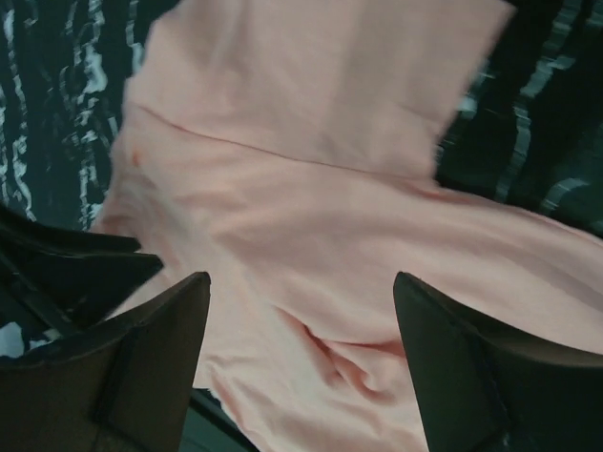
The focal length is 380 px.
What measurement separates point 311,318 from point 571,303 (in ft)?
0.574

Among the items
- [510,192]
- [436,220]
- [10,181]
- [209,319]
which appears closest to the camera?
[510,192]

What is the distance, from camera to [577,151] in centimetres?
18.6

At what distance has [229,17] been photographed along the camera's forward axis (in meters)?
0.253

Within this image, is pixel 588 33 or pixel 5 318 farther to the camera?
pixel 5 318

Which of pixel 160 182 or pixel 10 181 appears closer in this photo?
pixel 160 182

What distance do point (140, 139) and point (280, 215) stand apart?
15.0cm

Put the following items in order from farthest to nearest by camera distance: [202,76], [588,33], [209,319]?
[209,319]
[202,76]
[588,33]

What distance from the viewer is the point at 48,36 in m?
0.346

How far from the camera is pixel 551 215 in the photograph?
200 mm

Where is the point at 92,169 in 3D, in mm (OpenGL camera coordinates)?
(-212, 57, -378)

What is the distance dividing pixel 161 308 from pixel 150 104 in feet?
0.845

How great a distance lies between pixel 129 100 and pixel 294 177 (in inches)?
6.53

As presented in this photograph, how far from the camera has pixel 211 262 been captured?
33.9cm

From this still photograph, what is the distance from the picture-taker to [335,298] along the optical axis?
285mm

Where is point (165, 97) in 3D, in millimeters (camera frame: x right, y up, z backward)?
(-109, 103, -301)

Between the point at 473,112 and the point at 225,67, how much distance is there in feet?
0.555

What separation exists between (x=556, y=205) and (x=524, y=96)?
0.060 meters

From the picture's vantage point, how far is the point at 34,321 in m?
0.252

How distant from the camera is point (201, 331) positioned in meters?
0.135

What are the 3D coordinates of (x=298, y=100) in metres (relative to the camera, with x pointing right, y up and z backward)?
(-0.002, 0.083, -0.249)

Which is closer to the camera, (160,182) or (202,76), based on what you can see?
(202,76)

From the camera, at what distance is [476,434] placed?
0.253ft
